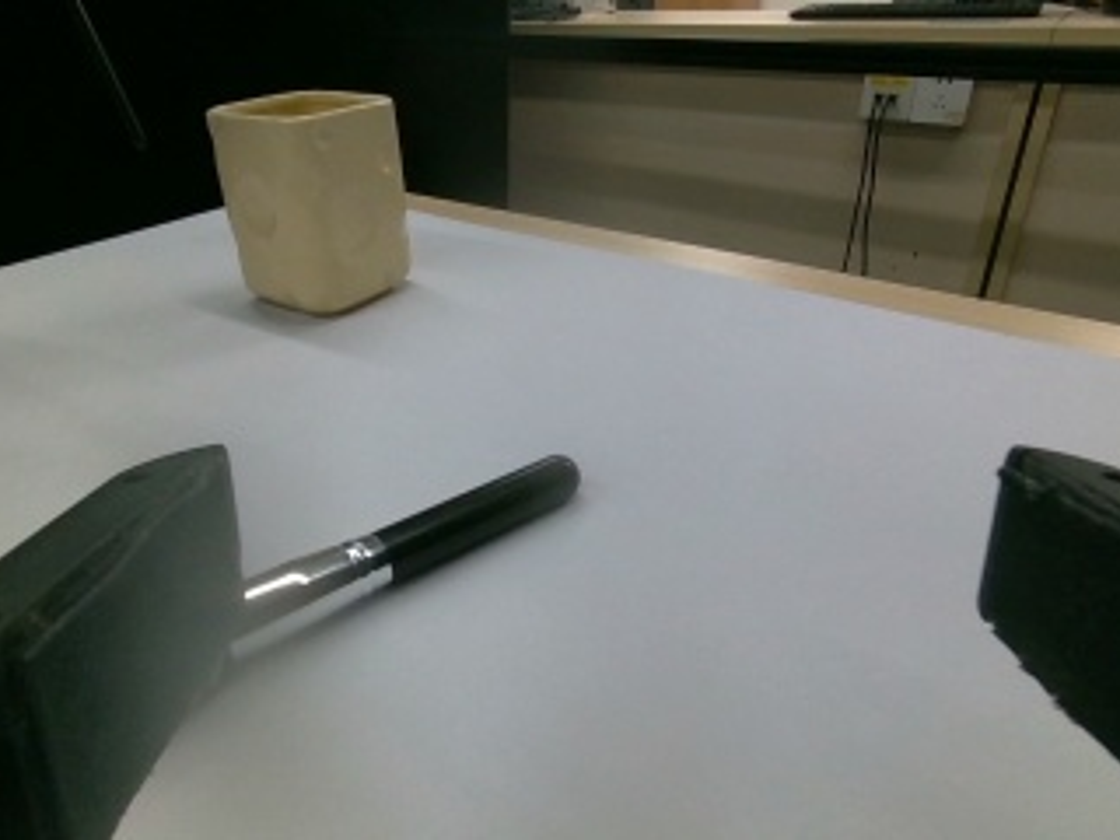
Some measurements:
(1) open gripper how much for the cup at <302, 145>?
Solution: roughly 95 millimetres
